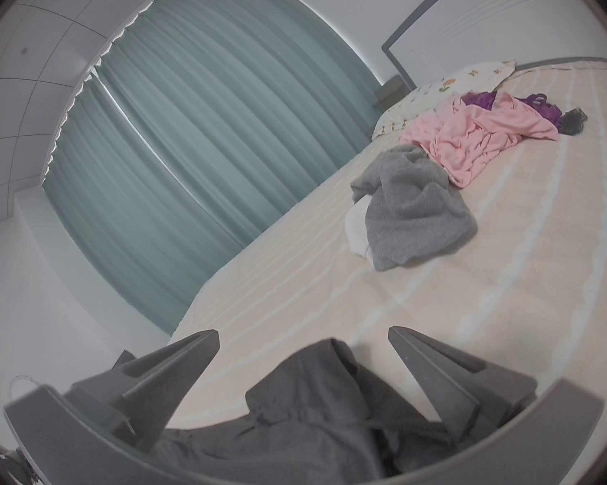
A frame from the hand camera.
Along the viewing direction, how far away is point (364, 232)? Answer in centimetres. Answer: 27.6 centimetres, roughly.
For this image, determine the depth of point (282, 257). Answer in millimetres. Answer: About 530 millimetres.
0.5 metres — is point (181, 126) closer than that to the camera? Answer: No.
